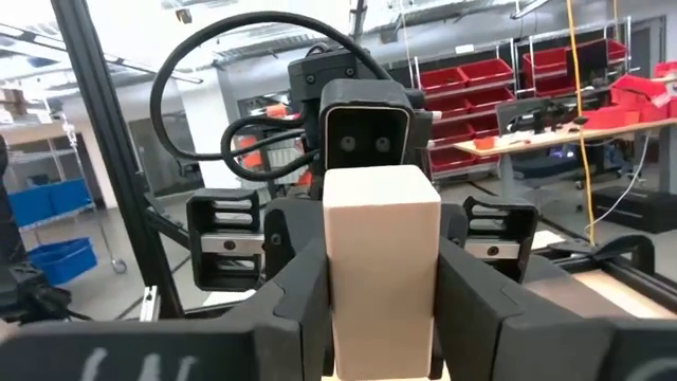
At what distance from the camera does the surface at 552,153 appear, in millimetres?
2815
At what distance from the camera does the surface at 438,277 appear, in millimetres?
88
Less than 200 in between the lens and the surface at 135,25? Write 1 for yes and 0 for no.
1
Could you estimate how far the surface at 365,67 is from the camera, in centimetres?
22.1
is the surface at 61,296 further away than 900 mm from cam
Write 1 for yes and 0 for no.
0
